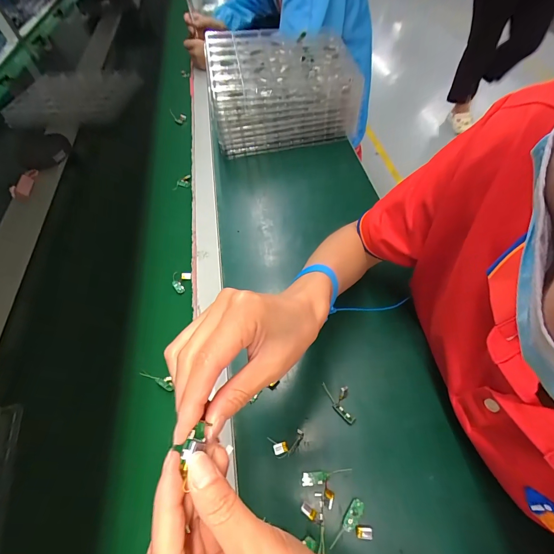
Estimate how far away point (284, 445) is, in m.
0.337
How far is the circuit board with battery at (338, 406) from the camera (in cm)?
35.9
